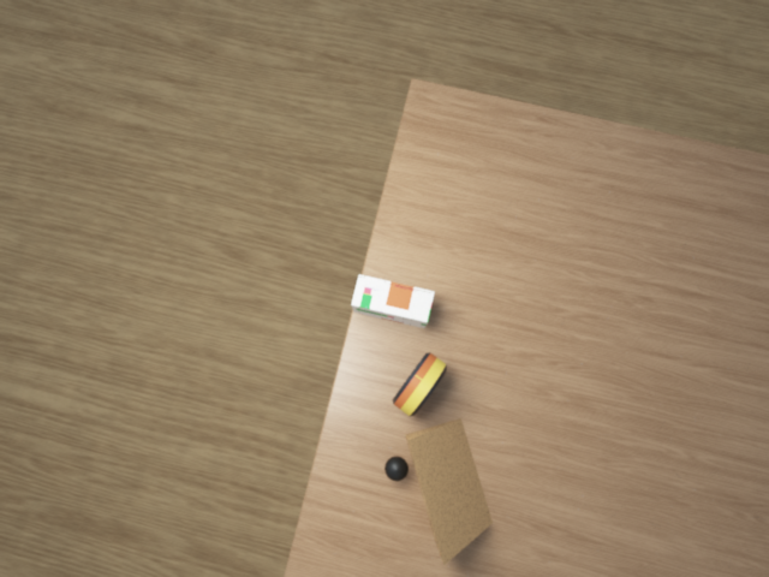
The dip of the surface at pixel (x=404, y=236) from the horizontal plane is 0°.
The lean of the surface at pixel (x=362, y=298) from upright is 90°.
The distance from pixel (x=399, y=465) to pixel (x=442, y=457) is 6.3 cm.
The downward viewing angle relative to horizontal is 78°.
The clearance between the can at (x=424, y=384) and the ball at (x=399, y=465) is 5.8 cm.
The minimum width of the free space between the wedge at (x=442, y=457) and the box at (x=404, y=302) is 13.5 cm.
